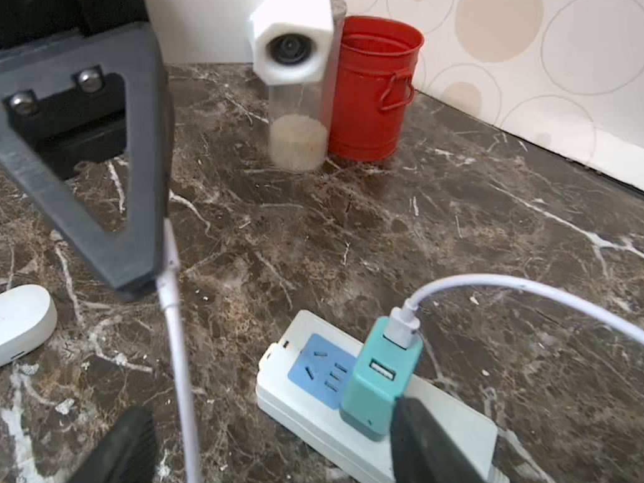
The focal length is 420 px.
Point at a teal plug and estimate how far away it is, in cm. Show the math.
Position in the image: (384, 367)
Opposite edges: (353, 367), (405, 388)
Size in the image = sqrt((405 - 353)^2 + (388 - 367)^2) = 56 px
Actual size: about 2.5 cm
Distance = focal length * actual size / size in the image = 420 * 2.5 / 56 = 18.8 cm
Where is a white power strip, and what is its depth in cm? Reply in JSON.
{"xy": [313, 422], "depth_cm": 23.1}
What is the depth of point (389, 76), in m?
0.400
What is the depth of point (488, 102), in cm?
57.0
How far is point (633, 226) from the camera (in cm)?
39.6
